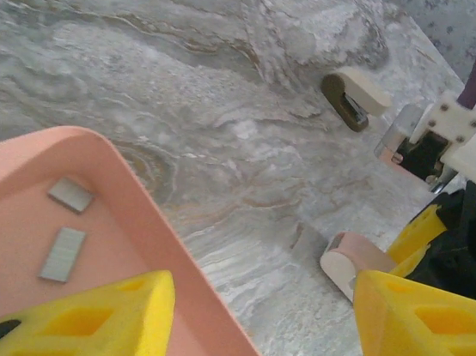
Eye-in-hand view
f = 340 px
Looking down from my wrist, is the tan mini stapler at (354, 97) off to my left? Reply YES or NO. NO
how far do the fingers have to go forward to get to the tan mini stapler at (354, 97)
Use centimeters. 25.4
